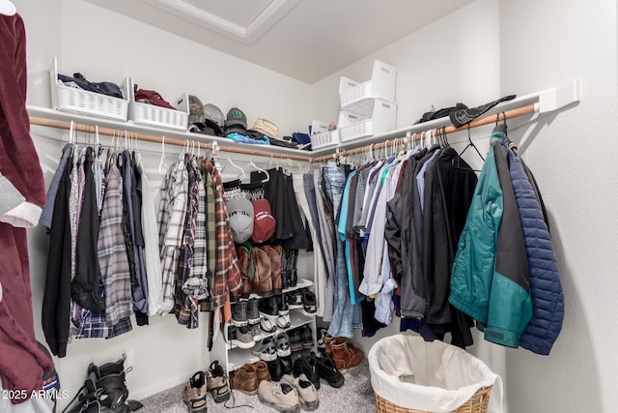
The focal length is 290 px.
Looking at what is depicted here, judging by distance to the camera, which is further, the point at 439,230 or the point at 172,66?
the point at 172,66

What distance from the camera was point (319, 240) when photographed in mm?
1982

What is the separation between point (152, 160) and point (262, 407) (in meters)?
1.67

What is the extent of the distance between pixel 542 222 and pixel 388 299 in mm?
726

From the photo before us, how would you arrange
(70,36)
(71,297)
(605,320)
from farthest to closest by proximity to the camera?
(70,36) > (71,297) > (605,320)

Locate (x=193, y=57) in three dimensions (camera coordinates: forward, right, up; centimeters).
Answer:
(209, -83, 107)

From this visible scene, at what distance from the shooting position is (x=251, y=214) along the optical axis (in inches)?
70.4

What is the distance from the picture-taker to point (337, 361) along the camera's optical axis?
2.09 m

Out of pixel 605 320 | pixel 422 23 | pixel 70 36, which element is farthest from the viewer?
pixel 422 23

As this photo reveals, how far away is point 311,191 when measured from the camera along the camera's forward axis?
6.79 ft

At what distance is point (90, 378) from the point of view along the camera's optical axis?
158 centimetres

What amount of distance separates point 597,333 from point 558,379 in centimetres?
32

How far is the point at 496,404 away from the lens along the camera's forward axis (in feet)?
5.24

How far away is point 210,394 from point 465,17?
281 cm

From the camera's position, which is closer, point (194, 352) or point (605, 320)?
point (605, 320)

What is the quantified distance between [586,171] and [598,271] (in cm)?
36

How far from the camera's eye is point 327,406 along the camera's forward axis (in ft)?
5.66

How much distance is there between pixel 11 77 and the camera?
2.01 feet

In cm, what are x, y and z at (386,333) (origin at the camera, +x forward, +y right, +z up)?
(213, 57, -93)

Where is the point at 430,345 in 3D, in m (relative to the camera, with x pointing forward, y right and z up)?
(1.62, 0.68, -0.78)

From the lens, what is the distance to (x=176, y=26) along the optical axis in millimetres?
1925

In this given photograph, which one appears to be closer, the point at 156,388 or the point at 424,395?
the point at 424,395

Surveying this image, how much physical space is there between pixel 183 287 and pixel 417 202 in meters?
1.24
